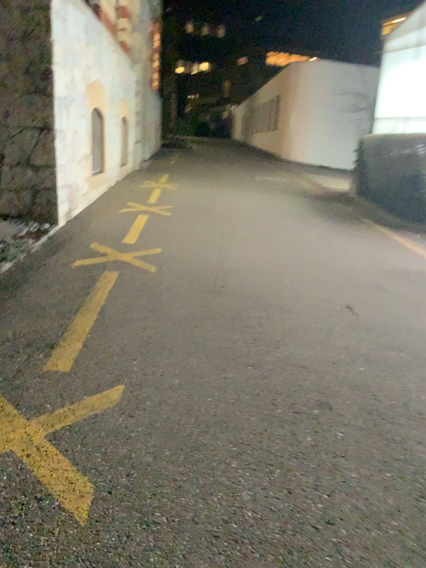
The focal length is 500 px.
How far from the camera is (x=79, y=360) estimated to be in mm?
3017

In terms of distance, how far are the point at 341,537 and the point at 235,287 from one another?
9.43ft

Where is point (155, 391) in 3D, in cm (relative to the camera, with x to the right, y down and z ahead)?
(-32, 59, 276)

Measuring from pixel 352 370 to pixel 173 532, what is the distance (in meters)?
1.78

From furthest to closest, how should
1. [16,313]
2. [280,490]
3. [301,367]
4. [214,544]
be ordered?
[16,313] → [301,367] → [280,490] → [214,544]

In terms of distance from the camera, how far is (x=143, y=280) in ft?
14.9

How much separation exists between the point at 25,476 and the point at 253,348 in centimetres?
175

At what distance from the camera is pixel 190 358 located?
10.4ft

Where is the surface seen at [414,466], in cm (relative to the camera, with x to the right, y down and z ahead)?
(92, 84, 230)

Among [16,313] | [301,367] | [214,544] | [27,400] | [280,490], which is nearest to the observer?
[214,544]

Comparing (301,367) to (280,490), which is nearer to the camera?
(280,490)

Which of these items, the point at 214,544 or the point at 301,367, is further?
the point at 301,367

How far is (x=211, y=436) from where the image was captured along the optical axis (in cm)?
240

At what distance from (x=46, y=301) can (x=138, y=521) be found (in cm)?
239

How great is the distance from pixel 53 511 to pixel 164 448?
572 millimetres

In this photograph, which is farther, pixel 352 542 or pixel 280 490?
pixel 280 490

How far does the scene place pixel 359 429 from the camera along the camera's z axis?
2565 millimetres

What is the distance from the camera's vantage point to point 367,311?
432 cm

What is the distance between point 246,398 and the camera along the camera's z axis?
109 inches

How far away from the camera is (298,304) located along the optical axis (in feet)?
14.2

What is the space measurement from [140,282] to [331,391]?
7.05 ft

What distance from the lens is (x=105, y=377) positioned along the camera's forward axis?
2853mm

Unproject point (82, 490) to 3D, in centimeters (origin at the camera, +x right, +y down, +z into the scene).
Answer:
(-52, 81, 197)
